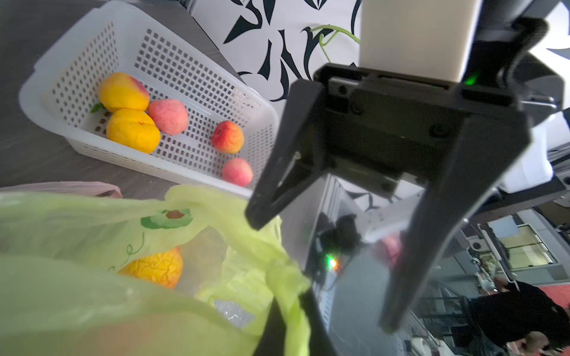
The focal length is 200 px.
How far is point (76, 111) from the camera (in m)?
0.272
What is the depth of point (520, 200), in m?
0.305
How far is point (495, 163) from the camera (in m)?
0.064
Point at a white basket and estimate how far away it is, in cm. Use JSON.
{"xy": [117, 40], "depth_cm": 33.2}
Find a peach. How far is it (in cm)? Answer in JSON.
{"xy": [228, 135], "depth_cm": 42.9}
